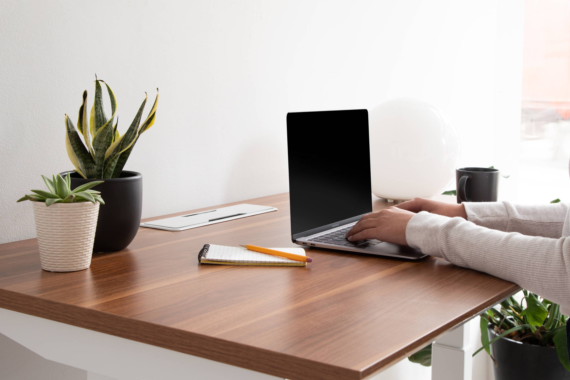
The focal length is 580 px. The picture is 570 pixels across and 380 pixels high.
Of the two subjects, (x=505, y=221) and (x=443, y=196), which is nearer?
(x=505, y=221)

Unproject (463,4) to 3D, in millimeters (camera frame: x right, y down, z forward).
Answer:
(723, -749, 2360)

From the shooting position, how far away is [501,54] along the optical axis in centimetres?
265

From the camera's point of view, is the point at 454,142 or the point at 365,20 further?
the point at 365,20

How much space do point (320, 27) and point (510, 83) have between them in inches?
54.2

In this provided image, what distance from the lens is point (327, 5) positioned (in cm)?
172

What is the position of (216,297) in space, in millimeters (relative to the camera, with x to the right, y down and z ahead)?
(-82, 128, 699)

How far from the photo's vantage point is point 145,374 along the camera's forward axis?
0.62 m

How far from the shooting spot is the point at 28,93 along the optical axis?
3.31 feet

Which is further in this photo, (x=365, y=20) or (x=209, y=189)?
(x=365, y=20)

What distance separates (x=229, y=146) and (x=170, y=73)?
0.26m

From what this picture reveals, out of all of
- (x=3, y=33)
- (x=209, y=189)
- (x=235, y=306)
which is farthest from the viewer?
(x=209, y=189)

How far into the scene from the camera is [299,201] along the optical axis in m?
0.98

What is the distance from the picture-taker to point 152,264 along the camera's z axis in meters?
0.86

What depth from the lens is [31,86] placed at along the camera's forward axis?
1.01 meters

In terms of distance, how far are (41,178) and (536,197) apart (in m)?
2.54

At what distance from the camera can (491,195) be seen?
1.34 m

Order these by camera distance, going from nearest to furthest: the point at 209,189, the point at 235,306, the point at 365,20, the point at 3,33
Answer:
the point at 235,306 < the point at 3,33 < the point at 209,189 < the point at 365,20

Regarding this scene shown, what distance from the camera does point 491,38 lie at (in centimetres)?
259

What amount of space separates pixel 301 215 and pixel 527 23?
2.48 meters

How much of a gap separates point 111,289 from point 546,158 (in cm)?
271

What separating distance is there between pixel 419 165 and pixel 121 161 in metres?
0.78

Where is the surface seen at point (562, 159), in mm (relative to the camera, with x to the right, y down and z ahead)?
(1390, -154, 2936)
